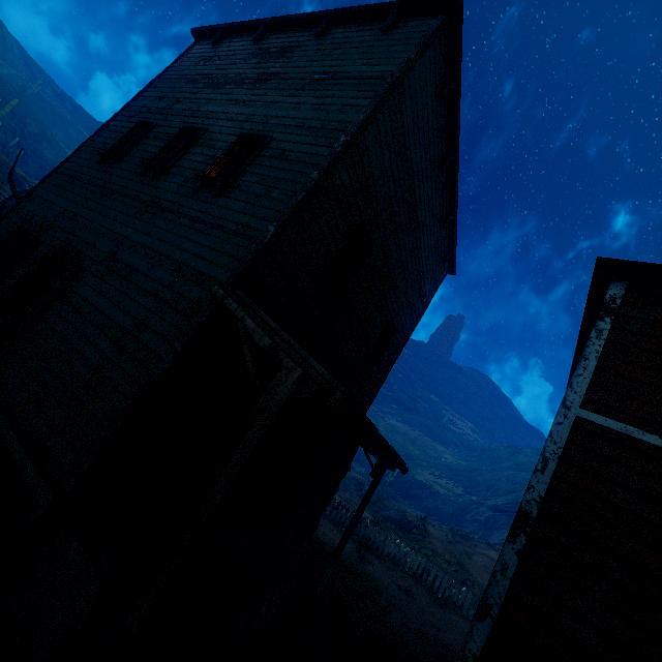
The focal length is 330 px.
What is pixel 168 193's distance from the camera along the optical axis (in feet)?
21.0

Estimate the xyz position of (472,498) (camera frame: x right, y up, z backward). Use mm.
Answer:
(20262, -23973, -47500)

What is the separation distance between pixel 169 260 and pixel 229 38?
8356mm

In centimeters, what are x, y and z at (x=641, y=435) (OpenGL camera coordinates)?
(331, -112, -353)

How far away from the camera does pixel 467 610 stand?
14.3 meters

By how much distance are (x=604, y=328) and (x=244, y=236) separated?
5.08 meters

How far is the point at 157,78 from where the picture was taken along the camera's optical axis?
9719 millimetres

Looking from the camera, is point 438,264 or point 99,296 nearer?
point 99,296

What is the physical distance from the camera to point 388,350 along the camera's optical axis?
10914mm

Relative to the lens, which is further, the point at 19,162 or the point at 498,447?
the point at 498,447

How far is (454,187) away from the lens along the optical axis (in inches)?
381

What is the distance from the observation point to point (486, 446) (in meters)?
78.1

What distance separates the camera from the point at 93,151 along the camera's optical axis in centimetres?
855

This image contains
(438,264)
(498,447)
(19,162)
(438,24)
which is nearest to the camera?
(438,24)

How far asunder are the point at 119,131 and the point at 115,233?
431 centimetres

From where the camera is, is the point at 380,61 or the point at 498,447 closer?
the point at 380,61

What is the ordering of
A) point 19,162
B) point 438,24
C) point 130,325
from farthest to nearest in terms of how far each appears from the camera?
point 19,162, point 438,24, point 130,325

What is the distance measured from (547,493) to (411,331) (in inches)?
343

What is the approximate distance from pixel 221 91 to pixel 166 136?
1.72m

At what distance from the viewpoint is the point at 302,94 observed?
662 cm

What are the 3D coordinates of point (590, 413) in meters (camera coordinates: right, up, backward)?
(3.00, -0.95, -3.83)

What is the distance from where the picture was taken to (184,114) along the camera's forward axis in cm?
792

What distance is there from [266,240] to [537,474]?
4529 millimetres
